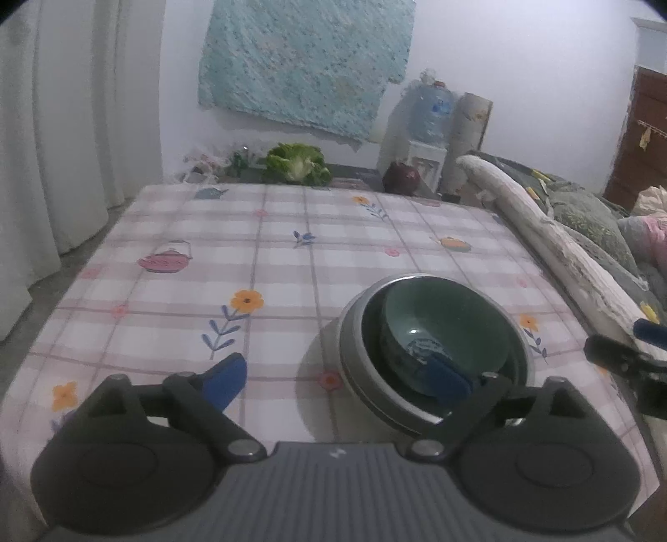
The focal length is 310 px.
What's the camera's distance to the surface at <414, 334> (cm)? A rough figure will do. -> 30
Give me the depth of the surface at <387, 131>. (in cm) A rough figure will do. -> 203
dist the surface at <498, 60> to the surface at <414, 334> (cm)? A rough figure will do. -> 240
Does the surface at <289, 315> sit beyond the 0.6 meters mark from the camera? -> No.
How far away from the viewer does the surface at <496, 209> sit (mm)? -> 740
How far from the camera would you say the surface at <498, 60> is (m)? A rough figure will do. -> 1.60
